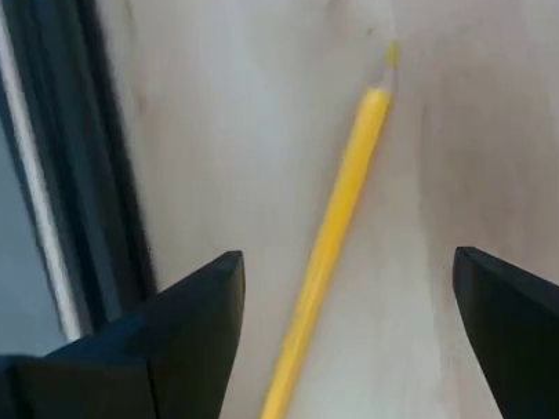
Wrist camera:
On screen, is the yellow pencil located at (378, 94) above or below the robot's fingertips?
Above
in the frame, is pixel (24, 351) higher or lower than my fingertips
Lower
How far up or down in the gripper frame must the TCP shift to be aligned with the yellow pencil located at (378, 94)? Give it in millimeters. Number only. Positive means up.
38
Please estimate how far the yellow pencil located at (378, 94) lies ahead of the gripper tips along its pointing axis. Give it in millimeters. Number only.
32
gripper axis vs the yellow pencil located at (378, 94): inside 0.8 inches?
No
